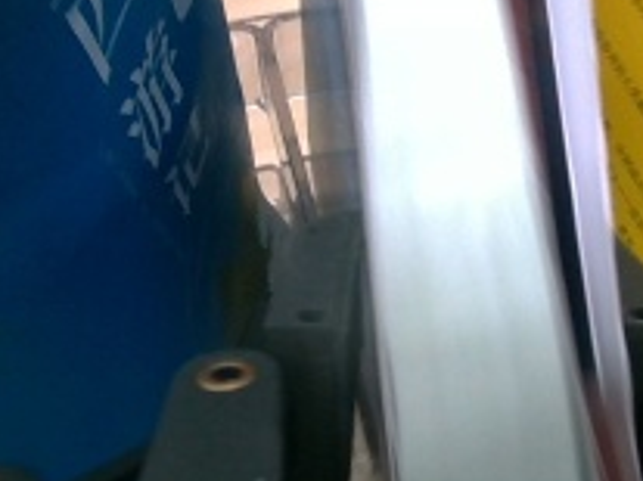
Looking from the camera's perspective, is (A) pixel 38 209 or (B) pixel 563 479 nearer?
(B) pixel 563 479

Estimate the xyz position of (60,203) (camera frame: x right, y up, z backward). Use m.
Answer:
(-0.039, 0.006, -0.105)

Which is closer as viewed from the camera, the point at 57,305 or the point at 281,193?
the point at 57,305

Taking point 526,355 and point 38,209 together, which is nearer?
point 526,355

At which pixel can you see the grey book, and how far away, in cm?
[473, 299], 6.8 cm

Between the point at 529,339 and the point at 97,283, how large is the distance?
8.0cm

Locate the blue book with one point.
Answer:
(51, 256)

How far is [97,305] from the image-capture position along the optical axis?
4.80 inches

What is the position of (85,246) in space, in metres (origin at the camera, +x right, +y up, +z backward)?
(-0.038, -0.001, -0.115)

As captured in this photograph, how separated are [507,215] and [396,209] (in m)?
0.012

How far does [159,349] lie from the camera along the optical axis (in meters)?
0.151

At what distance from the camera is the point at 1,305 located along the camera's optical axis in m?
0.092

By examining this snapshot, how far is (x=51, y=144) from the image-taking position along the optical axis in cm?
10.0

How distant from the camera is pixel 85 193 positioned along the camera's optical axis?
0.371 feet

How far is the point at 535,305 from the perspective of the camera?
0.221ft

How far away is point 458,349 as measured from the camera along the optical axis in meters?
0.067

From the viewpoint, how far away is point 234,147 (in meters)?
0.207

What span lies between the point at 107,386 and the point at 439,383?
0.216 feet
